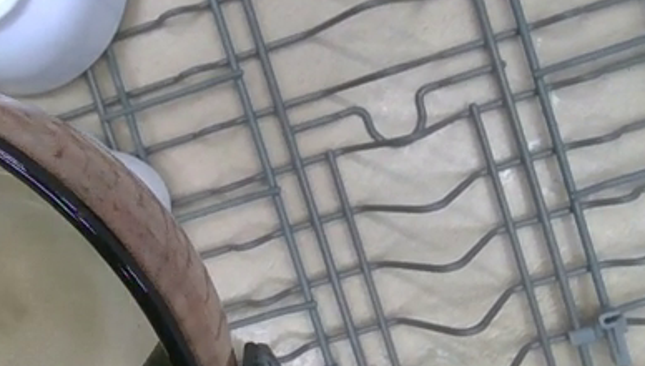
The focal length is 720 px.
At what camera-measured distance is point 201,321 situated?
0.110m

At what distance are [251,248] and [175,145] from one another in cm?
6.4

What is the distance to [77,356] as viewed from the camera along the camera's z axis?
0.169 metres

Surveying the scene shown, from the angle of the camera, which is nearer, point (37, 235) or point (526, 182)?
point (37, 235)

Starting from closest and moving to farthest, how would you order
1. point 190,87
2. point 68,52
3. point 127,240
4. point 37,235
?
1. point 127,240
2. point 37,235
3. point 68,52
4. point 190,87

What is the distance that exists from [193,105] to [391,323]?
0.473 feet

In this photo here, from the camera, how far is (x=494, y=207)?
35.8cm

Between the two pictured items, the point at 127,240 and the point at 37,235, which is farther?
the point at 37,235

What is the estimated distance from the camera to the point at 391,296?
36.2 cm

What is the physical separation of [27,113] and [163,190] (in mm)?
228

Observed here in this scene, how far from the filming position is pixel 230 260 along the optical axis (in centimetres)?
35.9

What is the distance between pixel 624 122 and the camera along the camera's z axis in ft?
1.158

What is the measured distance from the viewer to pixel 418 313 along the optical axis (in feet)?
1.191

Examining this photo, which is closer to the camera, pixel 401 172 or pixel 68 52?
pixel 68 52

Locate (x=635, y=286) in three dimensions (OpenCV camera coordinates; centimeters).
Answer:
(14.6, 4.9, 36.1)

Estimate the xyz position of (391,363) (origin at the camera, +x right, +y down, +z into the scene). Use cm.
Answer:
(3.3, 8.9, 36.5)

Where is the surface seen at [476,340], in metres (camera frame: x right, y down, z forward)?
(0.074, 0.077, 0.365)

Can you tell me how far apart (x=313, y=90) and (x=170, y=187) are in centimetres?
8.5

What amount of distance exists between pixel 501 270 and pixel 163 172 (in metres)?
0.171

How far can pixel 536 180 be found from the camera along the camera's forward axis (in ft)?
1.163

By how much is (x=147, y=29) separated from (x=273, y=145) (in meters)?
0.084

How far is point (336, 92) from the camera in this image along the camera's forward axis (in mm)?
345

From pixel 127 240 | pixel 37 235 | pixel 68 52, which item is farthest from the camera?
pixel 68 52
